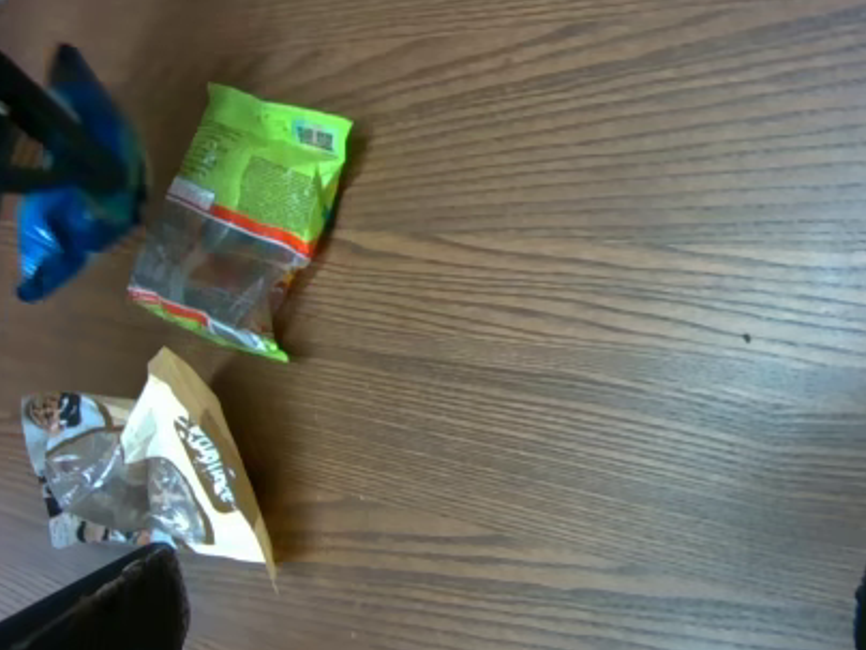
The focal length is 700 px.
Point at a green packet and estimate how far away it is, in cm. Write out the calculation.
Location: (234, 230)
Edges: (203, 334), (274, 104)
Apparent size = √((274 − 203)² + (334 − 104)²) = 241 px
True size ≈ 15.5 cm
Depth = focal length × true size ÷ apparent size = 700 × 15.5 ÷ 241 = 45.0 cm
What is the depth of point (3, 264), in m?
0.590
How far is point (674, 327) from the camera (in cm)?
35.1
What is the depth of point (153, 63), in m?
0.526
